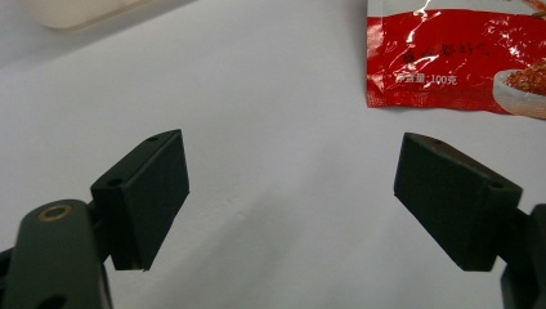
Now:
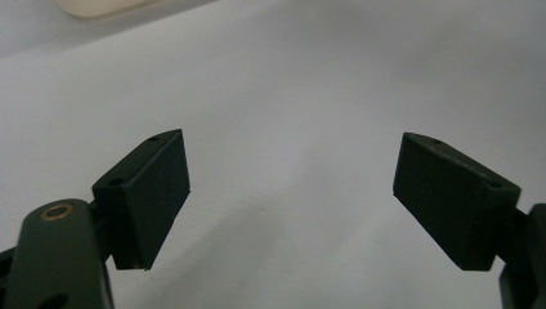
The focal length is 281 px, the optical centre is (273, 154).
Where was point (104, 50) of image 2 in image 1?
[83, 60]
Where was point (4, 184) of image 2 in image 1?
out of view
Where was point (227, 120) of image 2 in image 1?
[209, 123]
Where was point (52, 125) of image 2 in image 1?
[31, 141]
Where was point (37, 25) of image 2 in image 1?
[16, 39]
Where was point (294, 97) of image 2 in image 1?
[279, 93]
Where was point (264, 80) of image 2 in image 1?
[247, 78]
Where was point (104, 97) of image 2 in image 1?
[84, 108]
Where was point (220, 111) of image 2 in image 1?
[202, 114]
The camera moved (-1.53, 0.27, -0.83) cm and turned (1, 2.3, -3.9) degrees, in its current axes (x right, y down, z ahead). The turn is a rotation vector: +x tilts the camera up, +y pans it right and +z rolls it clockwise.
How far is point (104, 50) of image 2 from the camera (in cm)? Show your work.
Same point in image 1: (83, 60)
Lens distortion: small
With the camera's turn undone = (83, 60) rotated by (-1, -2.3, 3.9) degrees = (74, 50)
Shift in x = 74 - 104 = -30 px
Pixels from centre = 74 - 273 = -199 px
Depth = (focal length * move right - pixels from centre * move ahead) / shift = (281 * (-1.53) - (-199) * (-0.83)) / (-30) = (-429.93 - 165.17) / (-30) = -595.1 / (-30) = 19.8 cm
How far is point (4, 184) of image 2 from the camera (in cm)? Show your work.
Same point in image 1: out of view, so can't triangulate
Depth by eye ≈ 14.0 cm
